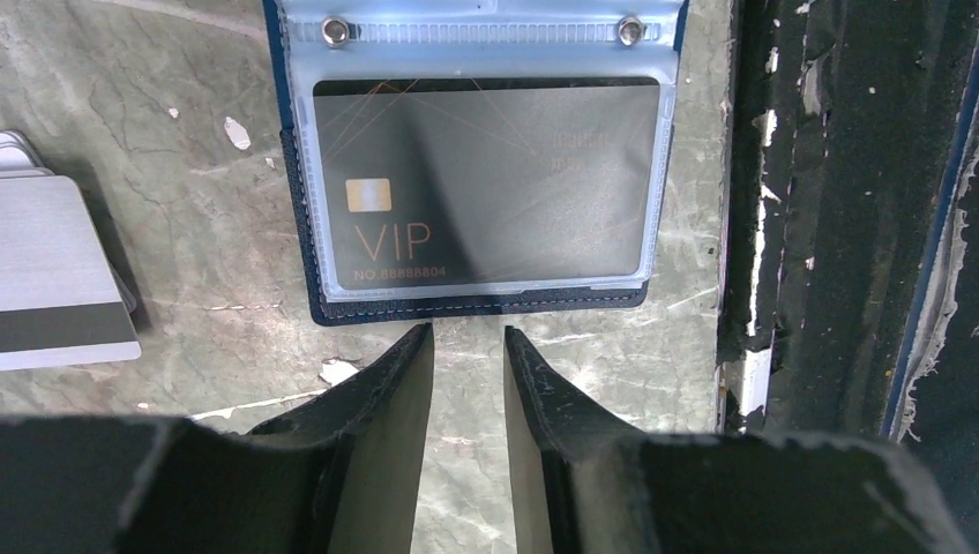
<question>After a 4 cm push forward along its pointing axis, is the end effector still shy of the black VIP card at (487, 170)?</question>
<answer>no</answer>
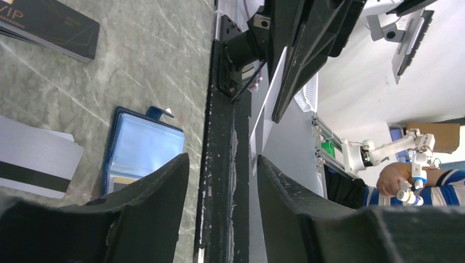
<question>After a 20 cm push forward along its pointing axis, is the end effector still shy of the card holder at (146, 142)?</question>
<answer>no</answer>
